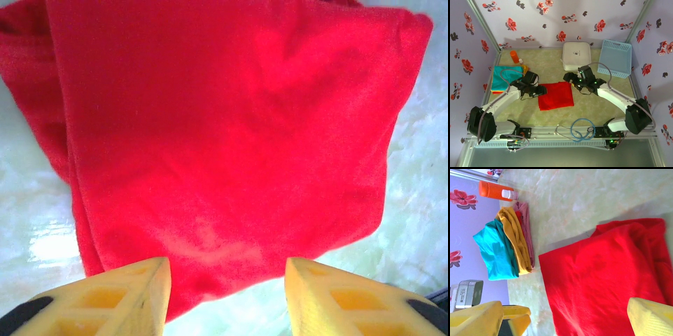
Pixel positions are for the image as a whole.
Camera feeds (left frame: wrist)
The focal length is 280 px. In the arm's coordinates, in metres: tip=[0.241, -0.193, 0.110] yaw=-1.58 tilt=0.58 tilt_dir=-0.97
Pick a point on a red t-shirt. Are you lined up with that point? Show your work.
Red t-shirt: at (224, 140)
Going straight down, the gripper lands at: (167, 195)
Gap right in the image ≈ 0.038 m
Gap up in the image ≈ 0.031 m
Image right, in the arm's axes = (cos(yaw), sin(yaw)) = (cos(-1.58), sin(-1.58)) = (-0.009, -1.000)
Image up, in the arm's axes = (-sin(yaw), cos(yaw)) = (1.000, -0.009)
Move = gap right × image right + gap up × image up = 0.038 × (-0.009, -1.000) + 0.031 × (1.000, -0.009) = (0.031, -0.038) m
Goal = tip + move = (0.241, -0.193) + (0.031, -0.038) = (0.272, -0.231) m
Distance to move = √(0.031² + (-0.038)²) = 0.049 m
Lined up (within 0.02 m)? 0.049 ≥ 0.02, so no
